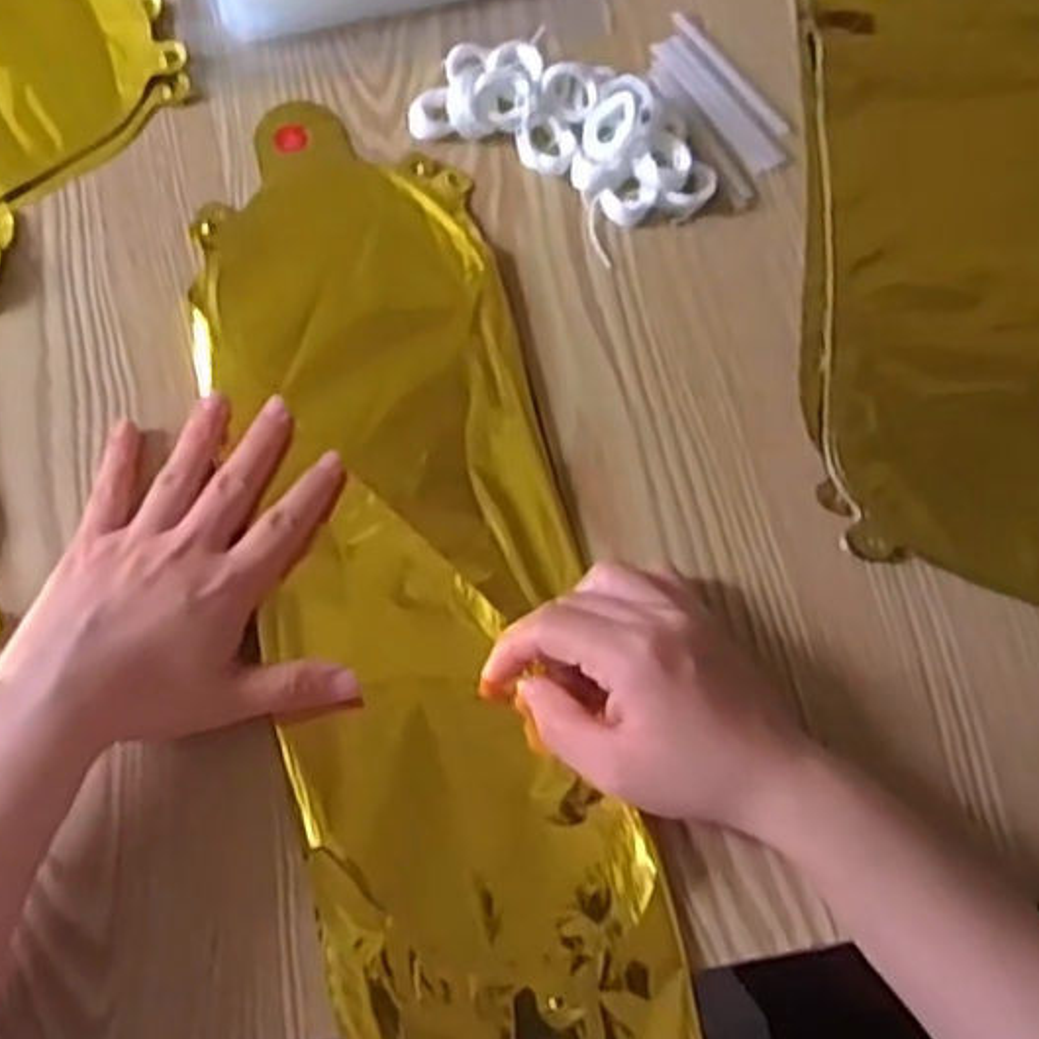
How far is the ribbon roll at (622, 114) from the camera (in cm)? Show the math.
Edges: (630, 74), (597, 164)
Physical size: about 4.2 cm
Apparent size = sqrt((630 - 597)^2 + (164 - 74)^2) = 96 px
Focal length: about 1170 px
Distance from the camera = focal length * physical size / apparent size = 1170 * 4.2 / 96 = 51.2 cm
